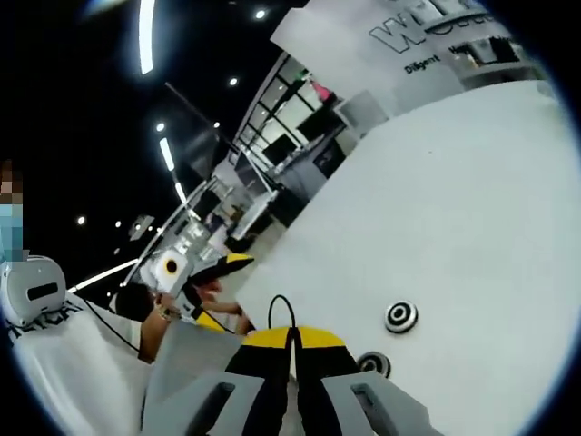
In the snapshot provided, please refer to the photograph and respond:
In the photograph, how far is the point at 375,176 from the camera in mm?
520

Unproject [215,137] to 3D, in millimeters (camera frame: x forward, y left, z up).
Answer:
(554, 260, 318)

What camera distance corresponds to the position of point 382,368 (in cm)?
14.9

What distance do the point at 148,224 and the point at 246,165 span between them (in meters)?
4.430

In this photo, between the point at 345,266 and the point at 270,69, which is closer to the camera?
the point at 345,266

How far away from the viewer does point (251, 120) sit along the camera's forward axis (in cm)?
406.6

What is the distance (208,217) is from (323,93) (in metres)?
3.051

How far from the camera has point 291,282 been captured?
440 millimetres

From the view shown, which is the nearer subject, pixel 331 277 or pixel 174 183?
pixel 331 277

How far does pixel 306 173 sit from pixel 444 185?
2.147 meters

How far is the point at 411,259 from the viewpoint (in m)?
0.246

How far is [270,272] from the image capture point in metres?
0.559

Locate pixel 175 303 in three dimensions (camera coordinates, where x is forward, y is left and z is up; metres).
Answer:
(0.272, 0.204, -0.126)

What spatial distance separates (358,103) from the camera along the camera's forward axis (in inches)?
54.46

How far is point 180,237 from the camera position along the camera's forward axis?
474.1 cm

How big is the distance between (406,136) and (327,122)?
285.0cm
